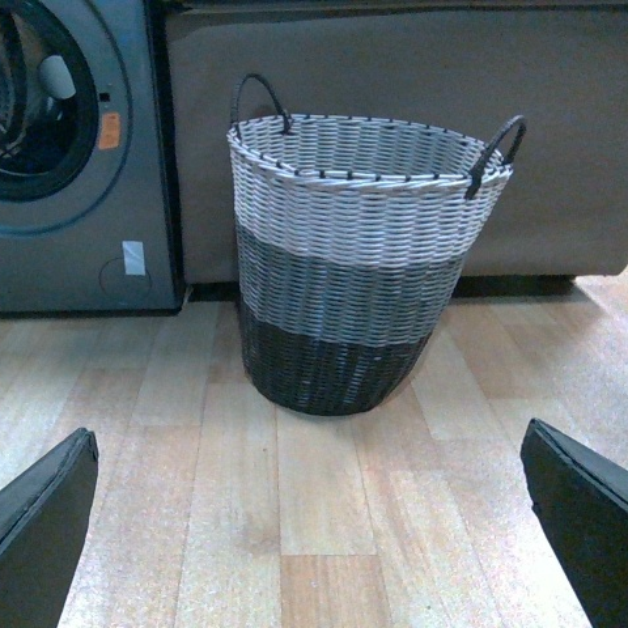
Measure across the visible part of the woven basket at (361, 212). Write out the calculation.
Real size ≈ 52.0 cm
Opposite edges: (331, 414), (378, 119)
Size in pixels = sqrt((378 - 331)^2 + (414 - 119)^2) = 299 px
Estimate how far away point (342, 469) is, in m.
0.779
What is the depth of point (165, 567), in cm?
64.1
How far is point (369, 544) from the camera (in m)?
0.667
